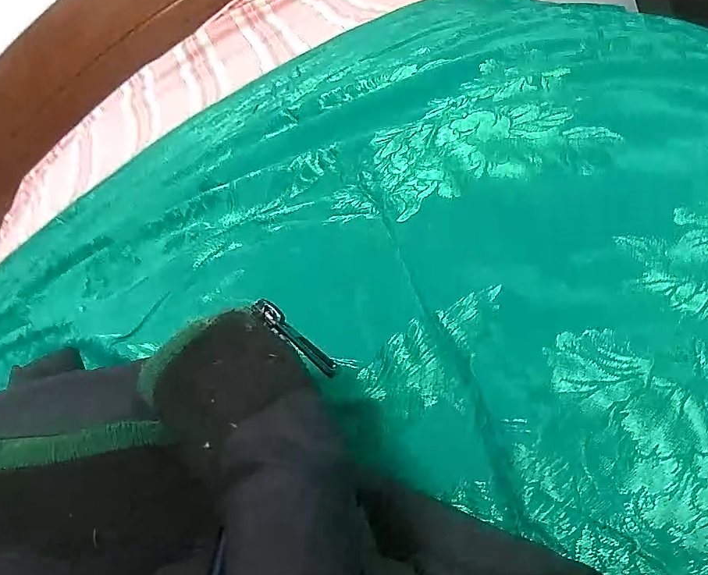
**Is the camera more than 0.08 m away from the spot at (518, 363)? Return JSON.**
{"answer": true}

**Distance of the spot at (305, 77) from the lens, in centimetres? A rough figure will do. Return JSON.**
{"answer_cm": 62}

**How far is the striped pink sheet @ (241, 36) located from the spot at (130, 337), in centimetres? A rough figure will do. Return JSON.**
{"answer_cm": 113}

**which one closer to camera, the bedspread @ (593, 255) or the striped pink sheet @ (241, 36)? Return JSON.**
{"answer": "bedspread"}

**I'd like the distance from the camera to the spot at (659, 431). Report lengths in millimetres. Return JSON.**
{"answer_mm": 107}

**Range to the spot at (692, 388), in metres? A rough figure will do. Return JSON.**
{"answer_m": 0.11}

